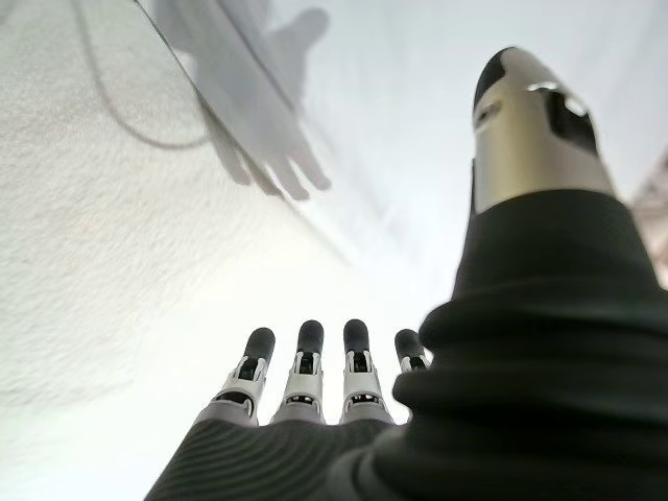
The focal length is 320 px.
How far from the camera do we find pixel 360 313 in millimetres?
394

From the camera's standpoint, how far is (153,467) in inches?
14.99

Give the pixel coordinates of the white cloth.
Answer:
(125, 261)

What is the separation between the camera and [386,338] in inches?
17.88
